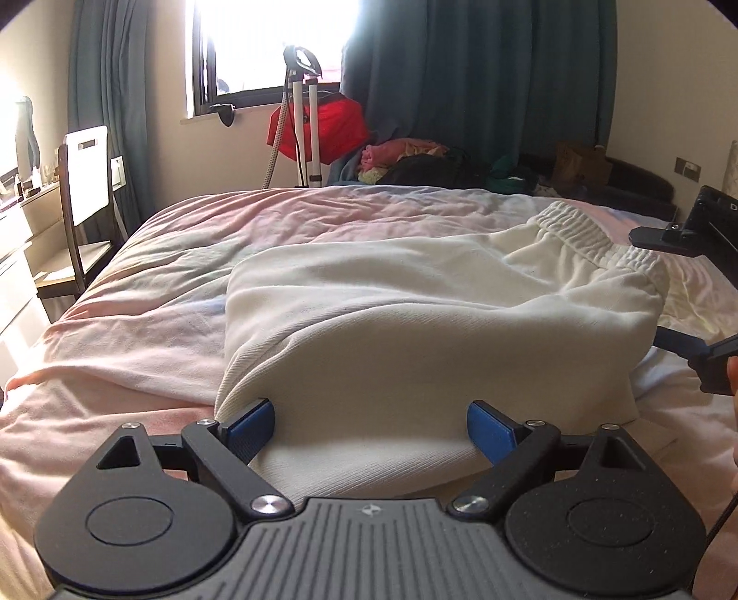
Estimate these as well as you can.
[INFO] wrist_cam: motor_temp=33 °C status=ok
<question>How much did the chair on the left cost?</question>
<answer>Can't tell from the photo.</answer>
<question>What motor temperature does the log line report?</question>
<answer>33 °C</answer>
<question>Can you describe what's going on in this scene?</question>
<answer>A white piece of fabric with a gathered, ribbed edge lies on a bed with a rumpled pastel sheet, with a dark gripper in front of it and part of another at the right edge. Behind the bed are a bright window, dark blue-green curtains and a pile of clothes and other items. A chair stands to the left beside a white piece of furniture.</answer>
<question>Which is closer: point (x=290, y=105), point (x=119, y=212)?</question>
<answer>Point (x=290, y=105) is nearer.</answer>
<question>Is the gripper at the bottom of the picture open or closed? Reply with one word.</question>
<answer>Open</answer>
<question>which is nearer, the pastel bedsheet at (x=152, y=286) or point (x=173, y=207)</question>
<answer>The pastel bedsheet at (x=152, y=286) is the nearer one.</answer>
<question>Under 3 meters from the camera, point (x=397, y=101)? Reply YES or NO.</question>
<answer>YES</answer>
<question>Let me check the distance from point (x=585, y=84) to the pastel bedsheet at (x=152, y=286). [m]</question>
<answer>~2.24 meters</answer>
